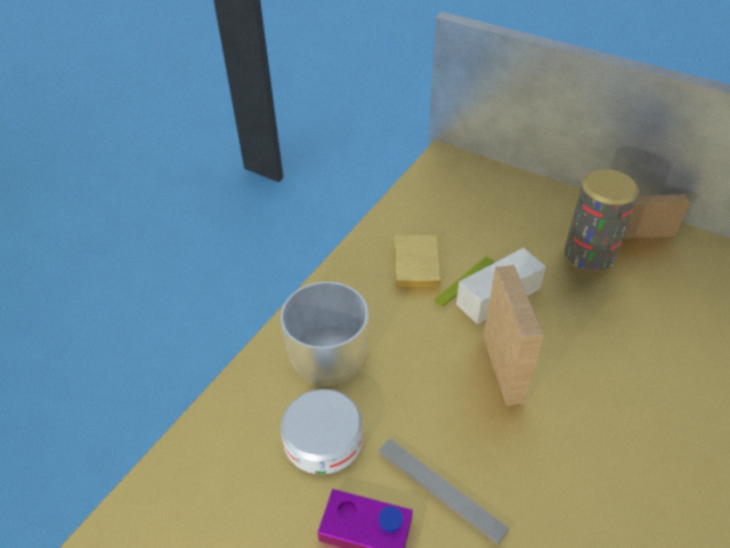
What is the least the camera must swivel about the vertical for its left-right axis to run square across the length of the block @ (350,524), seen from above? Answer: 73 degrees.
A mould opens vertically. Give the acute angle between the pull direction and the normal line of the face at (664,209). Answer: 90 degrees.
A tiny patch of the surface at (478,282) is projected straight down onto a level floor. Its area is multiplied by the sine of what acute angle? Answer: 90 degrees.
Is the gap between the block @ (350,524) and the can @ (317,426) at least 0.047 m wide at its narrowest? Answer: No.
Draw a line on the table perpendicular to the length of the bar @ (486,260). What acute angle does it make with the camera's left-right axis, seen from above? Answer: 45 degrees.
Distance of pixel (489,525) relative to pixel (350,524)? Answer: 0.133 m.
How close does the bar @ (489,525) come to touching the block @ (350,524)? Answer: 0.032 m.
